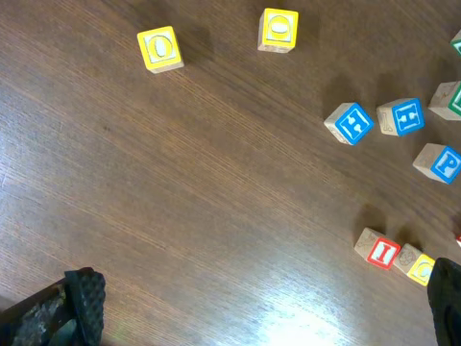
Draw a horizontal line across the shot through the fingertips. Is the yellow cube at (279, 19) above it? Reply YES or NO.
YES.
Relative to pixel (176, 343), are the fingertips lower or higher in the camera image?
Higher.
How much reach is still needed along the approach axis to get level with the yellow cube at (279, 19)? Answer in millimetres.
232 mm.
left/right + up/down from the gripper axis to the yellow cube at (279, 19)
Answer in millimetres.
20 mm to the right / 73 mm up.
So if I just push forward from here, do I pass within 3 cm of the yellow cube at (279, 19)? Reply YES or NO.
NO.
